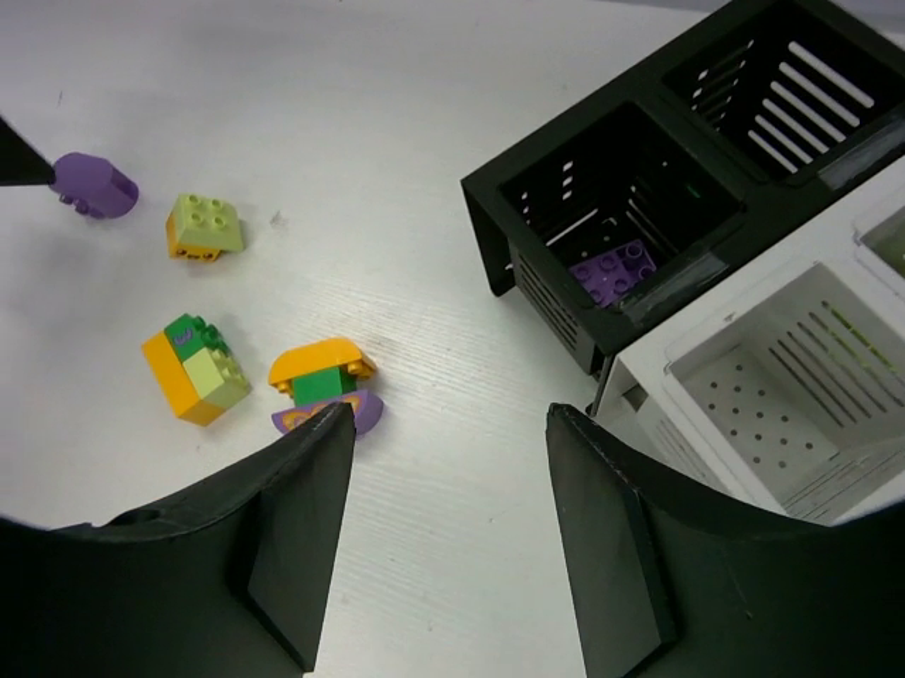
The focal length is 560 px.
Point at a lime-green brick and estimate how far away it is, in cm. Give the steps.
Position in the image: (205, 222)
Edges: (176, 218), (239, 226)
Size in the image = √((239 − 176)² + (226 − 218)²) = 64 px
Actual size ≈ 4.3 cm
Depth = focal length × actual size / size in the image = 560 × 4.3 / 64 = 37.6 cm
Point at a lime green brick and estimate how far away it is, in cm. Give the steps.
Position in the image: (221, 384)
Edges: (201, 351), (233, 404)
Size in the image = √((233 − 201)² + (404 − 351)²) = 62 px
Actual size ≈ 4.2 cm
Depth = focal length × actual size / size in the image = 560 × 4.2 / 62 = 37.9 cm
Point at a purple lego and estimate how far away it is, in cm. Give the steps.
Position in the image: (89, 184)
Edges: (58, 159), (123, 213)
Size in the image = √((123 − 58)² + (213 − 159)²) = 85 px
Actual size ≈ 6.6 cm
Depth = focal length × actual size / size in the image = 560 × 6.6 / 85 = 43.5 cm
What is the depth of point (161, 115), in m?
0.493
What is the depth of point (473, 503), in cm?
33.3
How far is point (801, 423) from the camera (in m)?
0.292
